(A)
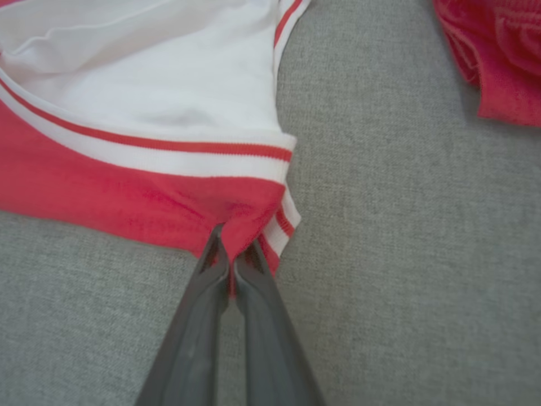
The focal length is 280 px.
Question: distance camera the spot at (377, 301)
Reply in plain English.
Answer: Relative to the camera, the spot at (377, 301) sits at a depth of 3.9 inches.

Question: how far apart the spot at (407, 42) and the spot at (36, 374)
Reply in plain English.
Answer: The real-world distance between the spot at (407, 42) and the spot at (36, 374) is approximately 8.7 inches.

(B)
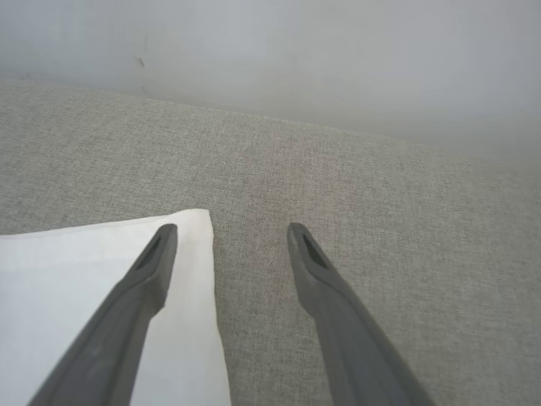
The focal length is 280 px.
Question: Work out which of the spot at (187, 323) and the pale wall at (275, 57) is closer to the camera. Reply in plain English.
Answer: When the spot at (187, 323) and the pale wall at (275, 57) are compared by distance to the camera, the closer is the spot at (187, 323).

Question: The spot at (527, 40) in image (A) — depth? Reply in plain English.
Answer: The spot at (527, 40) in image (A) sits 3.9 inches from the camera.

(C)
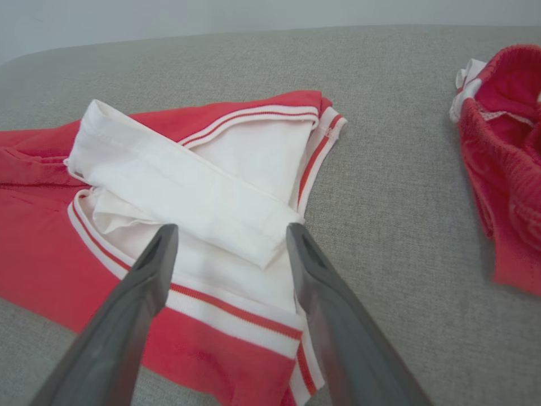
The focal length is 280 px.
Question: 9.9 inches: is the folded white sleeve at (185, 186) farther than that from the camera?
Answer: Nope

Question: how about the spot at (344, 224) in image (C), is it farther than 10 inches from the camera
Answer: Nope

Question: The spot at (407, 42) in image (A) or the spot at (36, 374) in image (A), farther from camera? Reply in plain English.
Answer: Of the spot at (407, 42) in image (A) and the spot at (36, 374) in image (A), the more distant from the viewpoint is the spot at (407, 42) in image (A).

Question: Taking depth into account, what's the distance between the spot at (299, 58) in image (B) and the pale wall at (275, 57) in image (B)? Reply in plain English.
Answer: The pale wall at (275, 57) in image (B) lies at a distance from the spot at (299, 58) in image (B) of about 1.0 inches.

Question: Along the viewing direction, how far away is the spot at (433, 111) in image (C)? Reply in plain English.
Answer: The spot at (433, 111) in image (C) sits 7.8 inches from the camera.

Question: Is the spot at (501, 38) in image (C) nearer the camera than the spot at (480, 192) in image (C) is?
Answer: Nope

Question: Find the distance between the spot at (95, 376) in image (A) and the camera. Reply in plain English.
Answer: The camera sees the spot at (95, 376) in image (A) at a depth of 3.6 inches.

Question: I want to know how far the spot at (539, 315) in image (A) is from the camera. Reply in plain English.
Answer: The spot at (539, 315) in image (A) sits 3.8 inches from the camera.

